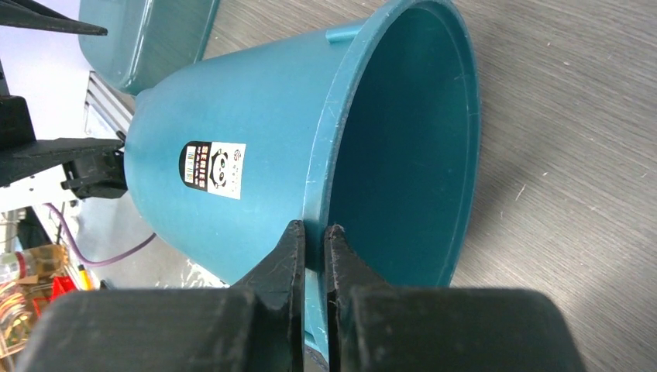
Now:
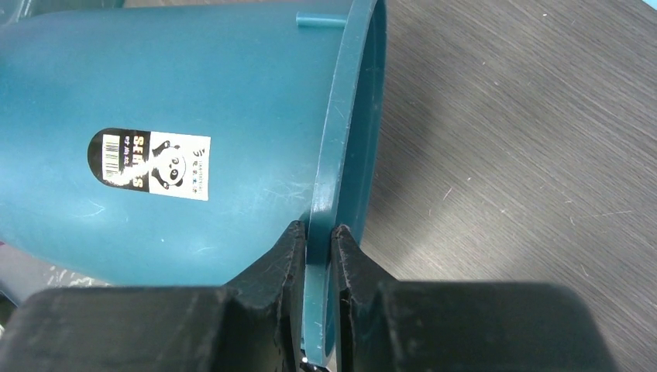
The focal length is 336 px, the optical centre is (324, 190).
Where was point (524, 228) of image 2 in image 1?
[625, 227]
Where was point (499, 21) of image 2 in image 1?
out of view
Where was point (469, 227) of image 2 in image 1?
[552, 229]
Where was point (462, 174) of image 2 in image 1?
[535, 170]
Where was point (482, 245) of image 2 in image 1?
[570, 250]
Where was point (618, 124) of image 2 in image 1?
out of view
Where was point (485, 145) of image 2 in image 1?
[560, 134]
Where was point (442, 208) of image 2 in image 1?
[515, 209]
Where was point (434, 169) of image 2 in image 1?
[501, 166]
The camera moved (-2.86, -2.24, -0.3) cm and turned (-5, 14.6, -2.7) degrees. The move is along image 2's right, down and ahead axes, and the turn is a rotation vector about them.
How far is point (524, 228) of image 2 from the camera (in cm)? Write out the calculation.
Match in image 1: (625, 227)
Lens distortion: small
Corrected for the turn = (625, 227) rotated by (5, -14.6, 2.7) degrees = (495, 204)
Disparity in x = 495 - 524 = -29 px
Pixels from centre = 495 - 324 = 171 px
Depth = (focal length * move right - pixels from centre * move ahead) / disparity = (336 * (-2.86) - 171 * (-0.3)) / (-29) = (-960.96 - (-51.3)) / (-29) = -909.66 / (-29) = 31.4 cm
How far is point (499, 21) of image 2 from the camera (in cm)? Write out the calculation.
Match in image 1: out of view, so can't triangulate
Depth by eye: about 29.5 cm
